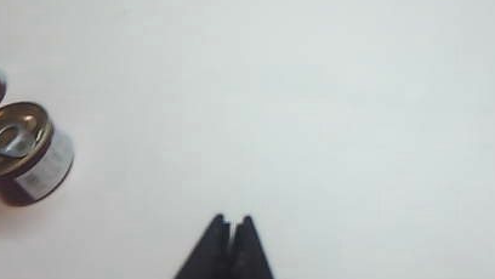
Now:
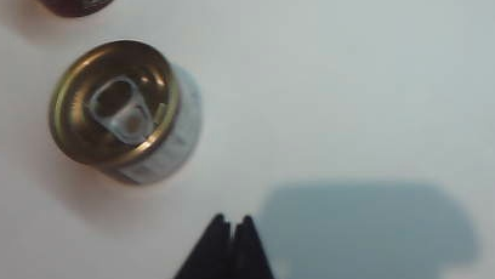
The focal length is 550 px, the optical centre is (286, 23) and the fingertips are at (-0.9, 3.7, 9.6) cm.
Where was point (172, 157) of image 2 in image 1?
[54, 170]
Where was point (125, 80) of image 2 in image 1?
[14, 126]
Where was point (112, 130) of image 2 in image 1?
[6, 153]
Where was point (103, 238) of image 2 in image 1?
[6, 244]
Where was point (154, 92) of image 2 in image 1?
[35, 127]
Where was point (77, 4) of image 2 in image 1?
out of view
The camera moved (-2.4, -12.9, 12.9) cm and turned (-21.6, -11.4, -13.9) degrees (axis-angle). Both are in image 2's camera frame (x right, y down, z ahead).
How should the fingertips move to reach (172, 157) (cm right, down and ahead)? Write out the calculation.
Match in image 1: (54, 170)
Lens distortion: small
Without the rotation = (54, 170) rotated by (21.6, 11.4, 13.9) degrees = (175, -85)
Shift in y = -85 - 157 = -242 px
Pixels from centre = -85 - 23 = -108 px
Depth = (focal length × move down - pixels from centre × move ahead) / shift = (550 × (-12.9) - (-108) × 12.9) / (-242) = (-7095 - (-1393.2)) / (-242) = -5701.8 / (-242) = 23.6 cm
Right of the camera = (x - centre x) × depth / focal length = (172 - 286) × 23.6 / 550 = -4.9 cm
Down from the camera = (y - centre y) × depth / focal length = (157 - 23) × 23.6 / 550 = 5.7 cm
From the fingertips = (right, down, depth) - fingertips = (-4.9, 5.7, 23.6) - (-0.9, 3.7, 9.6) = (-4.0, 2.0, 14.0) cm
Between the fingers? no
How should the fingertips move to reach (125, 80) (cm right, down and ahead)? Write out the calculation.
Match in image 1: (14, 126)
Lens distortion: small
Without the rotation = (14, 126) rotated by (21.6, 11.4, 13.9) degrees = (145, -135)
Shift in y = -135 - 80 = -215 px
Pixels from centre = -135 - 23 = -158 px
Depth = (focal length × move down - pixels from centre × move ahead) / shift = (550 × (-12.9) - (-158) × 12.9) / (-215) = (-7095 - (-2038.2)) / (-215) = -5056.8 / (-215) = 23.5 cm
Right of the camera = (x - centre x) × depth / focal length = (125 - 286) × 23.5 / 550 = -6.9 cm
Down from the camera = (y - centre y) × depth / focal length = (80 - 23) × 23.5 / 550 = 2.4 cm
From the fingertips = (right, down, depth) - fingertips = (-6.9, 2.4, 23.5) - (-0.9, 3.7, 9.6) = (-6.0, -1.3, 13.9) cm
Between the fingers? no
